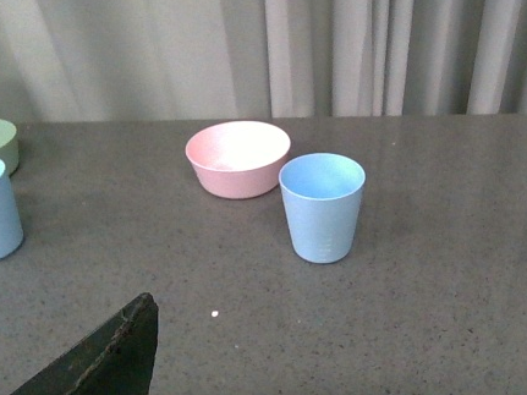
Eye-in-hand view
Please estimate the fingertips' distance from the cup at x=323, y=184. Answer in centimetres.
37.5 centimetres
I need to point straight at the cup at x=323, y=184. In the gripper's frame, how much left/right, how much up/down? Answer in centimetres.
left 0.3 centimetres / down 15.8 centimetres
